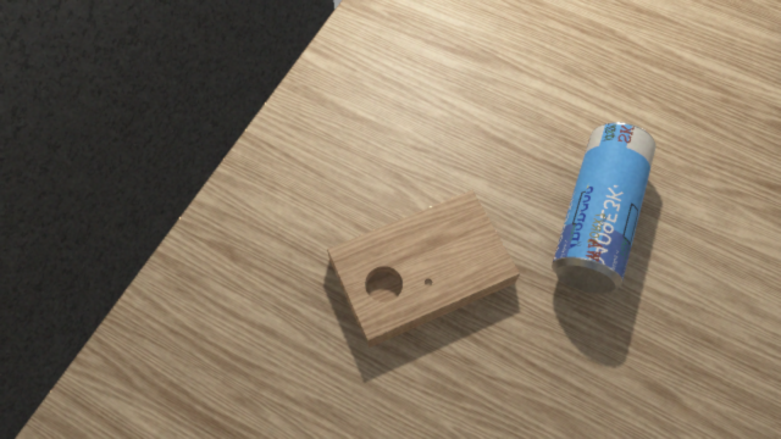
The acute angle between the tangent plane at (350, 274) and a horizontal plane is 0°.
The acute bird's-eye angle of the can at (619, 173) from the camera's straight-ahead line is 21°.
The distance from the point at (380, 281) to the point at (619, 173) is 8 inches.
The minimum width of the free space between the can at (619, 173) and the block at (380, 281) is 1 inch.
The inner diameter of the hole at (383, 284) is 1 inch.
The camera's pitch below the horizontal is 65°.
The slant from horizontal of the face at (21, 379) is 90°.
